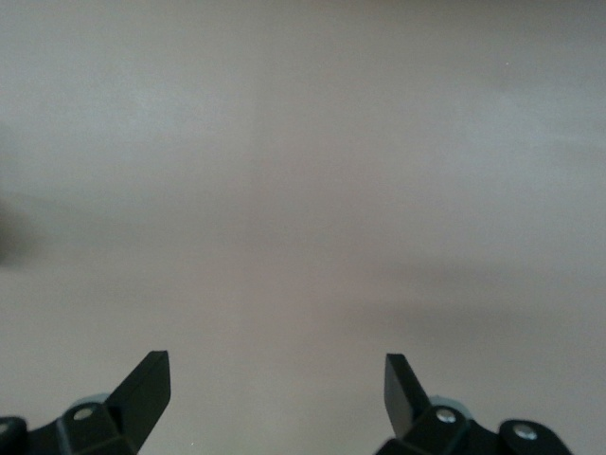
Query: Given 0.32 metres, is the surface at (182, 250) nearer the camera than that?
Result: No
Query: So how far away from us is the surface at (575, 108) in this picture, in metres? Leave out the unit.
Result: 0.530
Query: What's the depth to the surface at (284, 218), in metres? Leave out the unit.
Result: 0.557
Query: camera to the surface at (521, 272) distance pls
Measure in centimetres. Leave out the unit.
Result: 56.9
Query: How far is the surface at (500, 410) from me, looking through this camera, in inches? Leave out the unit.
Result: 23.9
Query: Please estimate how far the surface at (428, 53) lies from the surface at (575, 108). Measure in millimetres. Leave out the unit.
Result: 231
